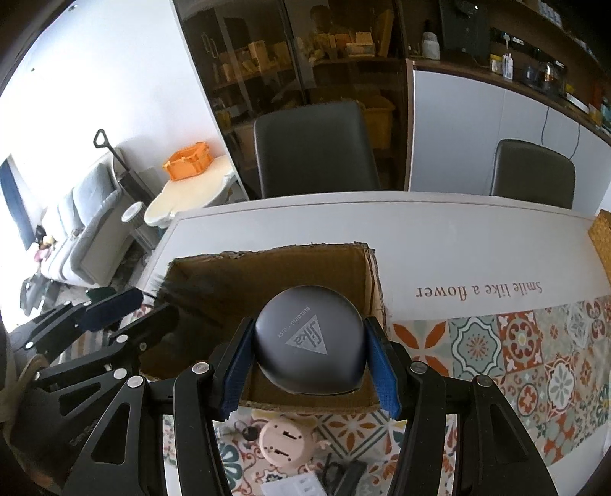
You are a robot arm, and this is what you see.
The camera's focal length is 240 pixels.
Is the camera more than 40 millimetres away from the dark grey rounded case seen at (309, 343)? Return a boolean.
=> True
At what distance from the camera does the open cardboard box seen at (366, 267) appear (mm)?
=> 221 millimetres.
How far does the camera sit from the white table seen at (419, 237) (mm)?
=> 400 millimetres.
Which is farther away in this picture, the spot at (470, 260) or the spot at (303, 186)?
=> The spot at (303, 186).
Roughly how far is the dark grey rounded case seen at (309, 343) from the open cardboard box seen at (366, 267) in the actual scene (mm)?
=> 139 millimetres.
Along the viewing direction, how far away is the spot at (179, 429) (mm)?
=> 44 millimetres.
